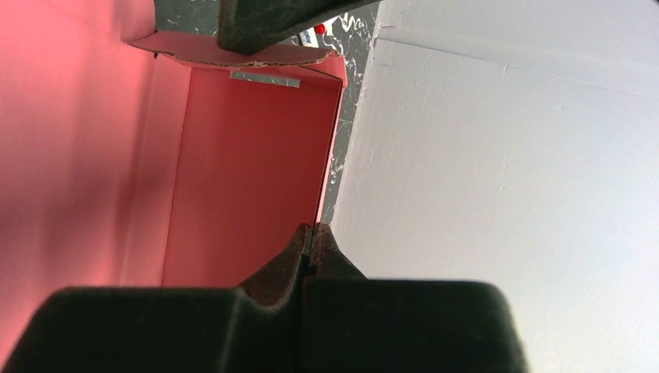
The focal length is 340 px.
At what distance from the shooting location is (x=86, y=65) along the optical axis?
0.112m

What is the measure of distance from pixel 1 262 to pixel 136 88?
7.3 centimetres

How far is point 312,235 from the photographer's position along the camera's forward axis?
0.418 feet

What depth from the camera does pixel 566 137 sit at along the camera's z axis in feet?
1.817

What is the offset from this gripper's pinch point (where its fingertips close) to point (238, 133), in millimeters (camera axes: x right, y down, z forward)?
(-36, -45, 11)

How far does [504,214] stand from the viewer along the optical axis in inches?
23.48

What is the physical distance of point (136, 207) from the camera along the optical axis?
0.149 meters

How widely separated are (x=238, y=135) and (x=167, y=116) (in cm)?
3.3

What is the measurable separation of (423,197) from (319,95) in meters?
0.514

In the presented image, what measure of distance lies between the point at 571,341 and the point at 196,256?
2.307 feet

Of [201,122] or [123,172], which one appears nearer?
[123,172]

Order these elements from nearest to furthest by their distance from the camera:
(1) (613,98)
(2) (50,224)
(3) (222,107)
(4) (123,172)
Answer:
(2) (50,224) → (4) (123,172) → (3) (222,107) → (1) (613,98)

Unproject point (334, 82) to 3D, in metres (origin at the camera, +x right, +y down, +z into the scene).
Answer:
(0.002, -0.046, 0.145)

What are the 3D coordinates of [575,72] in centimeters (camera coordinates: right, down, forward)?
(39.6, -18.9, 53.8)

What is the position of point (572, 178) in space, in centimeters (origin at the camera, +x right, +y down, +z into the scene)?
(40.7, -2.0, 56.0)

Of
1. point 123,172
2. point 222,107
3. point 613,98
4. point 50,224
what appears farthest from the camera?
point 613,98

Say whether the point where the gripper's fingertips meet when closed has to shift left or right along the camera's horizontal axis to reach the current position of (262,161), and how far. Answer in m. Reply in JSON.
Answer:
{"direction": "left", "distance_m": 0.024}

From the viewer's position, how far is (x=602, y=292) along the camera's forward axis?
575mm

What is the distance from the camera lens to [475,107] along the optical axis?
1.920ft

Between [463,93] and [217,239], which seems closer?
[217,239]

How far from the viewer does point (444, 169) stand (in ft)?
2.010

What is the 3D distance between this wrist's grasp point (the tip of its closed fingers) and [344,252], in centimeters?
55.0

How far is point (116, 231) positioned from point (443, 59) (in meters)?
0.586

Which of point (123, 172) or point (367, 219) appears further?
point (367, 219)

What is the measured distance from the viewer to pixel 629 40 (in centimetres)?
51.2

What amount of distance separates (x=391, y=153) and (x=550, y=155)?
0.267 metres

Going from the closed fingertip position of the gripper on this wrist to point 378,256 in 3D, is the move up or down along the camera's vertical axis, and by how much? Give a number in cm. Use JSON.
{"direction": "down", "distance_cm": 11.3}
